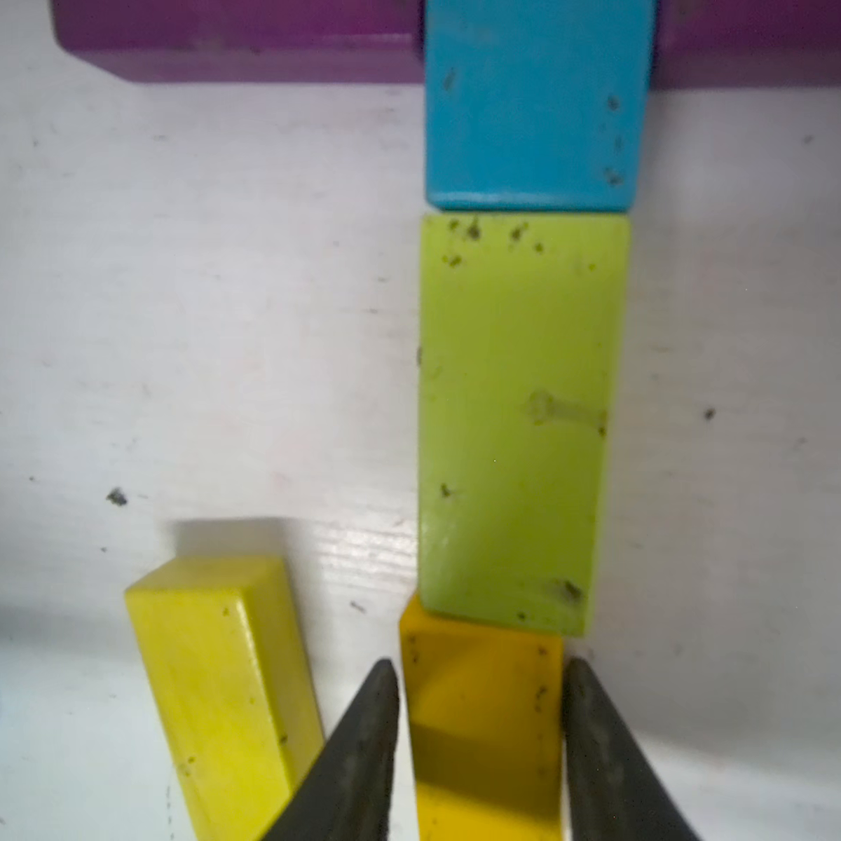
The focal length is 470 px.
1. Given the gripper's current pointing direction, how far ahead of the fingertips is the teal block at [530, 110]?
1.0 cm.
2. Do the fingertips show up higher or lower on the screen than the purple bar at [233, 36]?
Lower.
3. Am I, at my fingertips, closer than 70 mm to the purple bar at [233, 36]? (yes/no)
No.
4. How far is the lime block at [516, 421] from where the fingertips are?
5.6 cm.
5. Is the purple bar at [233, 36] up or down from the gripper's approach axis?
Up.
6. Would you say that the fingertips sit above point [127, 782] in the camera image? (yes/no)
Yes.
